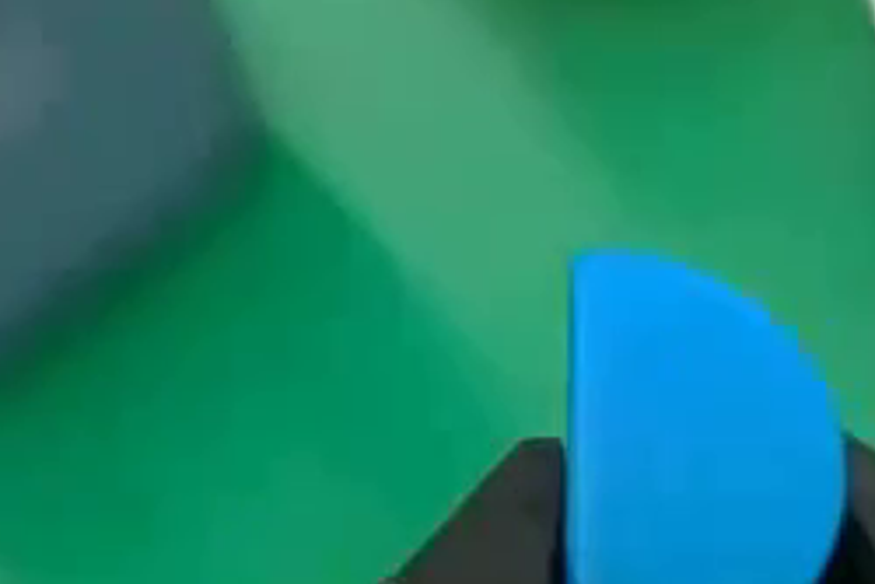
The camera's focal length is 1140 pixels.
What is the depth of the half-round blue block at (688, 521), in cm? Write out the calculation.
True size ≈ 2.0 cm
Opposite edges: (565, 521), (841, 521)
Size in pixels = 841 - 565 = 276 px
Depth = focal length × true size / size in pixels = 1140 × 2.0 / 276 = 8.3 cm
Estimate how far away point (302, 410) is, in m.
0.22
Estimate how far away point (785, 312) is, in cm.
20.2
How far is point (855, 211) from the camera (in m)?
0.21
